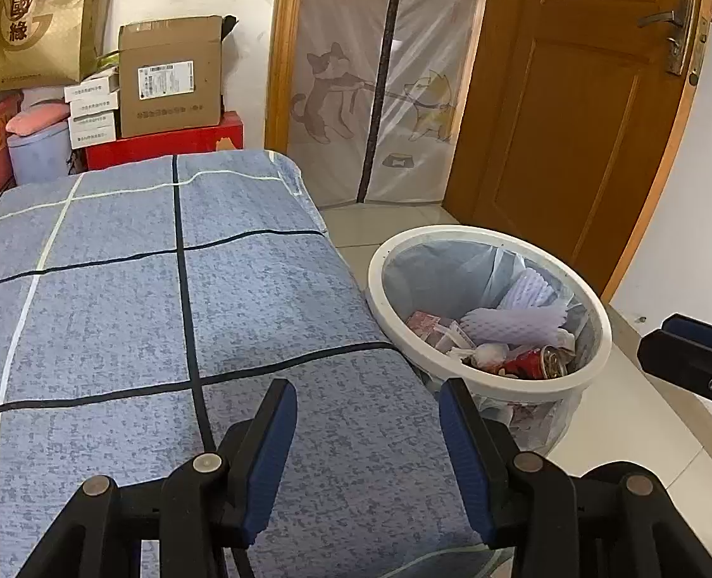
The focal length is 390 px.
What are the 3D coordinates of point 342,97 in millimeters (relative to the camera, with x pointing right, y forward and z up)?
(-53, 1291, 695)

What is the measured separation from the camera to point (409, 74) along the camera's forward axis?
1.30 meters

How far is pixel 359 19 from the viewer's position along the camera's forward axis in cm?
111.5

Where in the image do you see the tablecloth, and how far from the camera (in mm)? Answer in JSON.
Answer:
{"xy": [91, 325], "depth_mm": 251}

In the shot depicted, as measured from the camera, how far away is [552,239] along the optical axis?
3.096 feet

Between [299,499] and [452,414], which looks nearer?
[452,414]

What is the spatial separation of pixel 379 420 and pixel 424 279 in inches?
9.41

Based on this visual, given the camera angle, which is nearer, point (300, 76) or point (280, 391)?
point (280, 391)

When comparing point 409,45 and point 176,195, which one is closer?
point 176,195

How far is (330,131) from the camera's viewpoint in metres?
1.37

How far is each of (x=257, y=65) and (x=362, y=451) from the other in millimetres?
1007

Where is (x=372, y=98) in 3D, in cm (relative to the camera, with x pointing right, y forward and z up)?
(5.7, 132.9, 70.8)

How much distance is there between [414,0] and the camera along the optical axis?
3.649 ft

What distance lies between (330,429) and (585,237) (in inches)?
32.79

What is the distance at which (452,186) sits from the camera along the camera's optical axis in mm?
1622

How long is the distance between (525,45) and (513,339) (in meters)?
1.14

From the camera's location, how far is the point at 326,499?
0.18 metres

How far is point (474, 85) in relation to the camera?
1349mm
